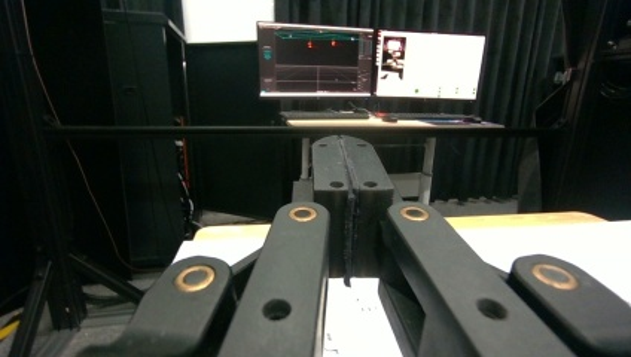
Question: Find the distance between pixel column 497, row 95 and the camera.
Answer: 8.4 feet

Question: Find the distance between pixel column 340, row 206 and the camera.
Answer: 0.3 feet

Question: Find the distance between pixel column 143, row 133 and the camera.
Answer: 3.6 feet

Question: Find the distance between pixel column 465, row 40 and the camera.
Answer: 6.0 feet

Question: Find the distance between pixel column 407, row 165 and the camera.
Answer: 8.2 feet

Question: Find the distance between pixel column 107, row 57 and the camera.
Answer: 3.7 feet

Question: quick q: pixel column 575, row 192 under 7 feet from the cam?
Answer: yes

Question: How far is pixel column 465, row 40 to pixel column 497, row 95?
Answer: 3.1 feet

